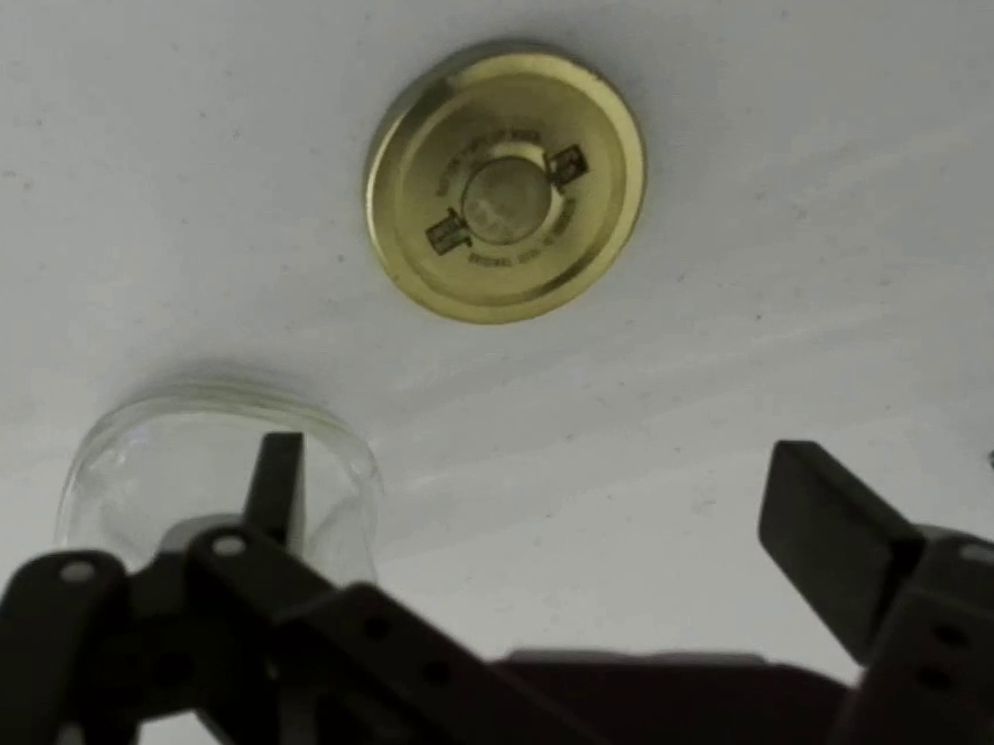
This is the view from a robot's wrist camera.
* **true width of the round gold metal jar lid seen at (509, 155):** 0.066 m
* **the round gold metal jar lid seen at (509, 155) depth:** 0.195 m
